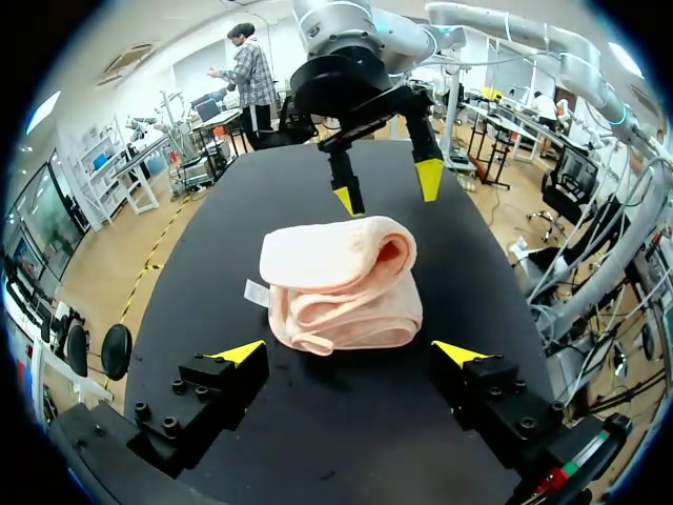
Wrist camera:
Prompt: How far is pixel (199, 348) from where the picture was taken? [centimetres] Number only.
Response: 24.9

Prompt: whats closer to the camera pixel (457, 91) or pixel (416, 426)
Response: pixel (416, 426)

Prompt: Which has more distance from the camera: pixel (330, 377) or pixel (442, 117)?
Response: pixel (442, 117)

